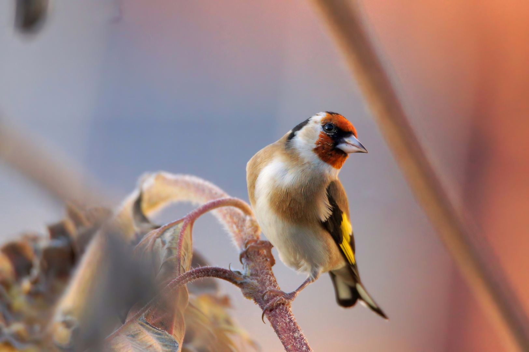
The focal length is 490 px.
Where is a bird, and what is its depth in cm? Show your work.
Pixel: (309, 205)
Endpoints: (297, 125), (340, 305)
Span in pixels = √((340 − 297)² + (305 − 125)²) = 185 px
Real span ≈ 8.3 cm
Depth = focal length × real span ÷ span in pixels = 490 × 8.3 ÷ 185 = 22.0 cm
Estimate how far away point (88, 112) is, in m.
0.314
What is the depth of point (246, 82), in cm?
31.2
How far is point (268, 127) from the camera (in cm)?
28.9
